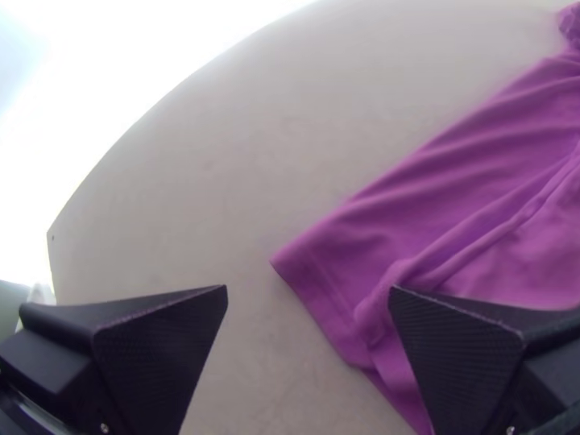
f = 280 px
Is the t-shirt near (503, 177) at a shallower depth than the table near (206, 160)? yes
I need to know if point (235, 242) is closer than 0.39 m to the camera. yes
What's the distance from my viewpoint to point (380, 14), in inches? 9.3 in
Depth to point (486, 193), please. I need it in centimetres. 15.8 cm
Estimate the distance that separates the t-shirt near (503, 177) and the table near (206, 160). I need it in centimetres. 24.0 cm
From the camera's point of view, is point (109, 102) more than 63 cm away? no
